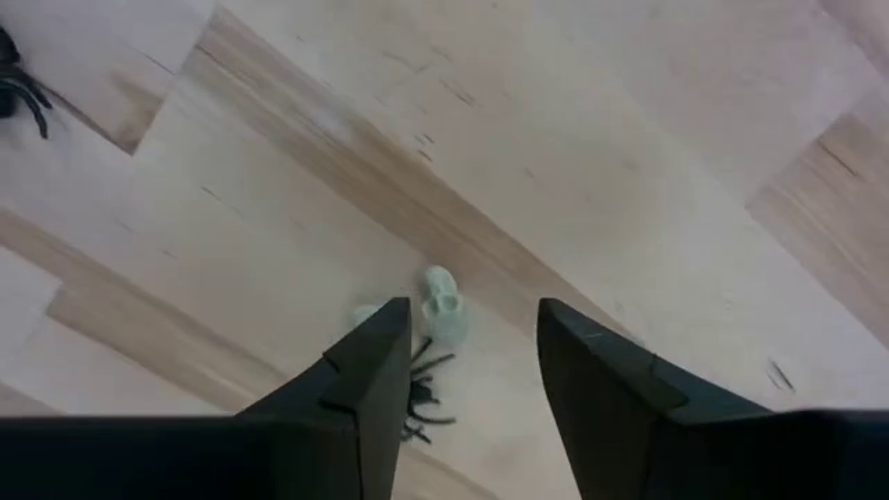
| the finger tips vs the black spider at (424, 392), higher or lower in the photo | Higher. |
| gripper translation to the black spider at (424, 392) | Left: 0.016m / down: 0.030m / forward: 0.013m. |
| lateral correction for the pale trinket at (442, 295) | Left. |
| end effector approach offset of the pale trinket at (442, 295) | 0.015m. |
